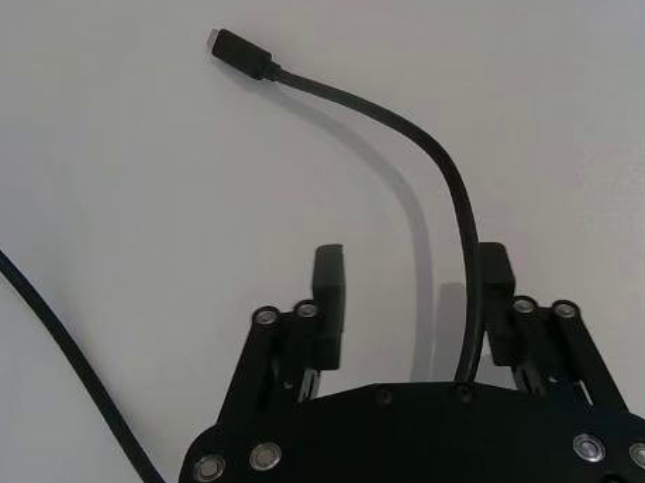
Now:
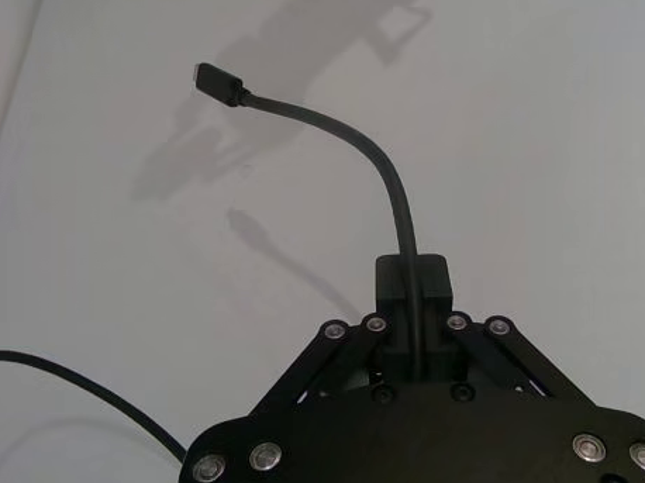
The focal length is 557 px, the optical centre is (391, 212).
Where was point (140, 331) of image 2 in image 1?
[46, 131]
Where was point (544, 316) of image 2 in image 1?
[554, 252]
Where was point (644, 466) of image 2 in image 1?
on the gripper
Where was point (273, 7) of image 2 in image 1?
out of view
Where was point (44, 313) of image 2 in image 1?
out of view
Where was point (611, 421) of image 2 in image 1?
on the gripper
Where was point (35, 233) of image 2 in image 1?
out of view
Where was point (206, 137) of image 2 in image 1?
out of view
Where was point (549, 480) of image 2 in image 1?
on the gripper
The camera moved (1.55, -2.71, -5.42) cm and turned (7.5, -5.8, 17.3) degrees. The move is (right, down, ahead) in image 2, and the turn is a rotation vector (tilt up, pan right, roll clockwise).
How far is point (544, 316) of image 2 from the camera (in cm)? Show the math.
Same point in image 1: (554, 252)
Lens distortion: small
With the camera's turn undone = (554, 252) rotated by (-7.5, 5.8, -17.3) degrees = (635, 266)
Disparity in x = 635 - 544 = 91 px
Pixels from centre = 635 - 391 = 244 px
Depth = (focal length × move right - pixels from centre × move ahead) / disparity = (557 × 1.55 - 244 × (-5.42)) / 91 = (863.35 - (-1322.48)) / 91 = 2185.83 / 91 = 24.0 cm
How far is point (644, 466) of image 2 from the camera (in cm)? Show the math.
Same point in image 1: it moves with the camera, so can't triangulate
Depth ≈ 10.1 cm
